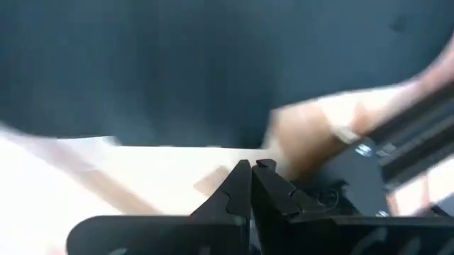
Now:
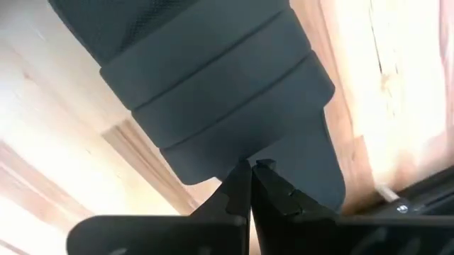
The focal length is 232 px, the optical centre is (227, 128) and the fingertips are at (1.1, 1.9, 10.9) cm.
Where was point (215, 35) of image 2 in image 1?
out of view
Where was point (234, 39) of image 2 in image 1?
out of view
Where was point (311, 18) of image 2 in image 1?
out of view
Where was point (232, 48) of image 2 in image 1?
out of view
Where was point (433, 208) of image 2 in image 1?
[405, 153]
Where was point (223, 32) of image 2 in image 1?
out of view
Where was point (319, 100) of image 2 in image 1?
out of view
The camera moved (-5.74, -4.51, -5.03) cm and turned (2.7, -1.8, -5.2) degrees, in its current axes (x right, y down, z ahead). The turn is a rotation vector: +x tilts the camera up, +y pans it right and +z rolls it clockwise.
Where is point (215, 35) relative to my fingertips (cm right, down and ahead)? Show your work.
In image 1: out of view, so can't triangulate
Estimated depth: about 11.2 cm
Right of the camera = (x - centre x) * depth / focal length = (215 - 227) * 11.2 / 232 = -0.6 cm
Down from the camera = (y - centre y) * depth / focal length = (35 - 128) * 11.2 / 232 = -4.5 cm
From the fingertips = (right, down, depth) - fingertips = (-0.6, -4.5, 11.2) - (1.1, 1.9, 10.9) = (-1.7, -6.4, 0.3) cm
Would the fingertips close on that exact spot? no
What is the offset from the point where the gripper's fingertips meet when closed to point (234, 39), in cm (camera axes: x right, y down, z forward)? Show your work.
In image 1: out of view, so can't triangulate
Estimated depth: about 11.3 cm
Right of the camera = (x - centre x) * depth / focal length = (234 - 227) * 11.3 / 232 = 0.3 cm
Down from the camera = (y - centre y) * depth / focal length = (39 - 128) * 11.3 / 232 = -4.3 cm
From the fingertips = (right, down, depth) - fingertips = (0.3, -4.3, 11.3) - (1.1, 1.9, 10.9) = (-0.8, -6.2, 0.4) cm
Would the fingertips close on that exact spot? no
